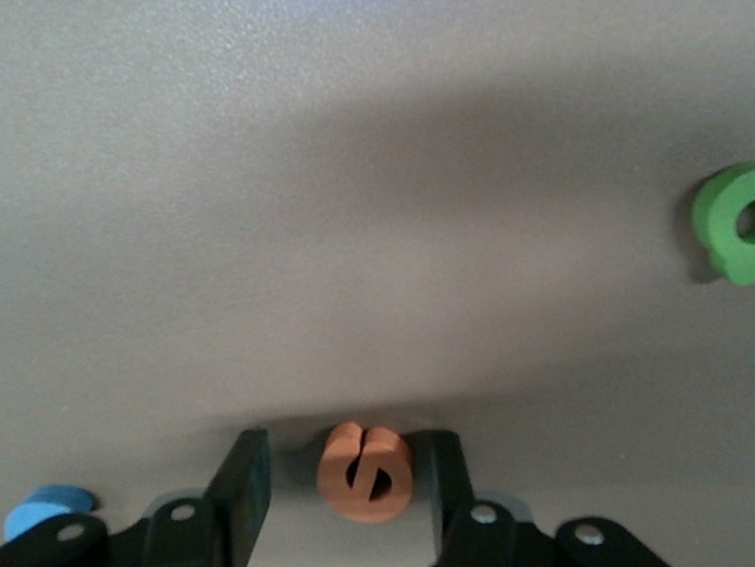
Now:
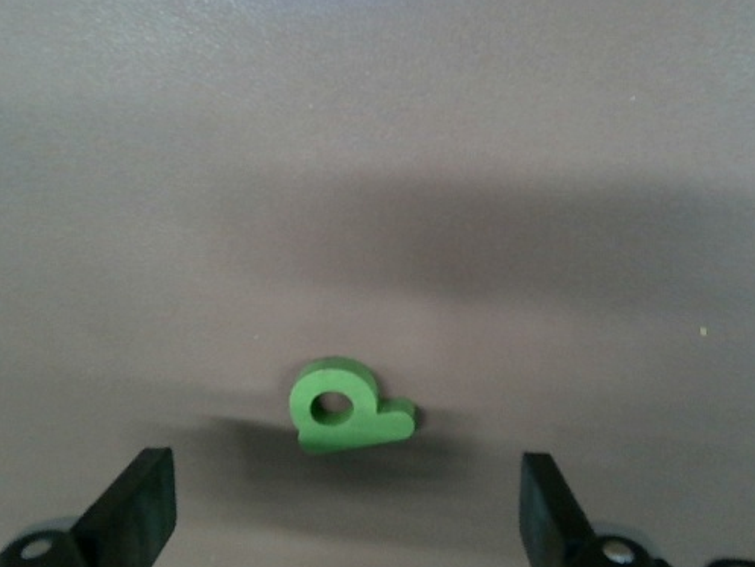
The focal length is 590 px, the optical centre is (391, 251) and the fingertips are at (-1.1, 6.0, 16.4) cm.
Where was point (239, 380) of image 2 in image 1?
[616, 223]
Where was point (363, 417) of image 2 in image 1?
out of view
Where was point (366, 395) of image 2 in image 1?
out of view
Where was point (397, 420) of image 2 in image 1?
out of view
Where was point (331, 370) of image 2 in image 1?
out of view
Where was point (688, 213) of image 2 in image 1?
out of view
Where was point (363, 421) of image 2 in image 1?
out of view
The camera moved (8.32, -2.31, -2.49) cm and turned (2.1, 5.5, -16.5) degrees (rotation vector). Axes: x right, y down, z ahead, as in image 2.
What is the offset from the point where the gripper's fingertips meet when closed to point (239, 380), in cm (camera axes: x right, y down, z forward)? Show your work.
Same point in image 1: (616, 223)
Lens distortion: small
Corrected for the turn = (616, 223) rotated by (-2.1, -5.5, 16.5) degrees = (550, 300)
Disparity in x = 550 − 239 = 311 px
Pixels from centre = 550 − 391 = 159 px
Depth = (focal length × move right − pixels from centre × move ahead) / disparity = (590 × 8.32 − 159 × (-2.49)) / 311 = (4908.8 − (-395.91)) / 311 = 5304.71 / 311 = 17.1 cm
Right of the camera = (x − centre x) × depth / focal length = (239 − 391) × 17.1 / 590 = -4.4 cm
Down from the camera = (y − centre y) × depth / focal length = (380 − 251) × 17.1 / 590 = 3.7 cm
Offset = (right, down, depth) − fingertips = (-4.4, 3.7, 17.1) − (-1.1, 6.0, 16.4) = (-3.3, -2.3, 0.7) cm
Would closing now pinch that exact spot? no
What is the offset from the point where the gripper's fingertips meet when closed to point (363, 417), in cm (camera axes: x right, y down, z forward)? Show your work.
Same point in image 1: out of view, so can't triangulate
Estimated depth ≈ 15.9 cm
Right of the camera = (x − centre x) × depth / focal length = (363 − 391) × 15.9 / 590 = -0.8 cm
Down from the camera = (y − centre y) × depth / focal length = (417 − 251) × 15.9 / 590 = 4.5 cm
Offset = (right, down, depth) − fingertips = (-0.8, 4.5, 15.9) − (-1.1, 6.0, 16.4) = (0.3, -1.5, -0.5) cm
Would closing now pinch that exact spot? maybe
